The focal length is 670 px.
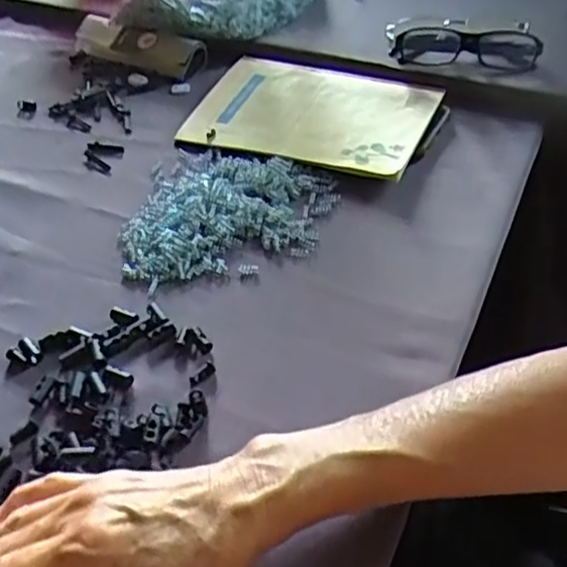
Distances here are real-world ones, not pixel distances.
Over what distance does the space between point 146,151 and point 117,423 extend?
28.5 cm

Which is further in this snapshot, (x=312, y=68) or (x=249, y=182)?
(x=312, y=68)

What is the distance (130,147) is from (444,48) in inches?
12.12

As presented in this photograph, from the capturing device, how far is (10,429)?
0.390m

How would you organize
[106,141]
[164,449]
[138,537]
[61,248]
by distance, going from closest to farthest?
[138,537] → [164,449] → [61,248] → [106,141]

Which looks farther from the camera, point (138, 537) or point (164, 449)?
point (164, 449)

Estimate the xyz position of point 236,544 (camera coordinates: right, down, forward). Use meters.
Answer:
(-0.020, 0.111, 0.290)

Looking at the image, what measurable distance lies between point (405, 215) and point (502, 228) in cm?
7.1

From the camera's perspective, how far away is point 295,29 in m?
0.710

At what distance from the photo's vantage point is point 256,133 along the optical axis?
0.573 metres

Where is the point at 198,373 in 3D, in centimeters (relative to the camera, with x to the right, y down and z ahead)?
(-5.2, 5.5, 40.9)

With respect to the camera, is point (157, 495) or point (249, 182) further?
point (249, 182)

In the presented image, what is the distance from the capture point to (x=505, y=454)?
315 mm

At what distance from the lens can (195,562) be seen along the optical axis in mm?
283

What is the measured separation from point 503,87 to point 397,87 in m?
0.096

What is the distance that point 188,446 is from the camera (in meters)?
0.372

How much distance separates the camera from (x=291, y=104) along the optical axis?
0.611 metres

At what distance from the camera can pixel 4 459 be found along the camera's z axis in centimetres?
37.5

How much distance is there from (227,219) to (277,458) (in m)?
0.229

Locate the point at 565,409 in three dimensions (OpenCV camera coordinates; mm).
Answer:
(128, 57, 308)

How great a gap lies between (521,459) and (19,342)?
1.009ft

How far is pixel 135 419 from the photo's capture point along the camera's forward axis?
1.261 ft

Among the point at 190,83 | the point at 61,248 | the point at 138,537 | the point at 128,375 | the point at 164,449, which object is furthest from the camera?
the point at 190,83
